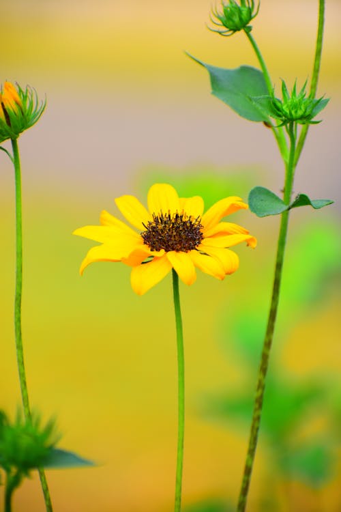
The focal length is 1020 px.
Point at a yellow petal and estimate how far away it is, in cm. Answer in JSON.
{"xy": [109, 235], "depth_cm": 37.3}
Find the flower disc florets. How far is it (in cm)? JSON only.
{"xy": [172, 232], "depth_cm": 37.4}
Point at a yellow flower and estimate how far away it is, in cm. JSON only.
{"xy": [168, 237], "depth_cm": 37.2}
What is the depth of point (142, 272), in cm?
35.5
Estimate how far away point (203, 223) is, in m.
0.388
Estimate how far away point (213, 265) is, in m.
0.356
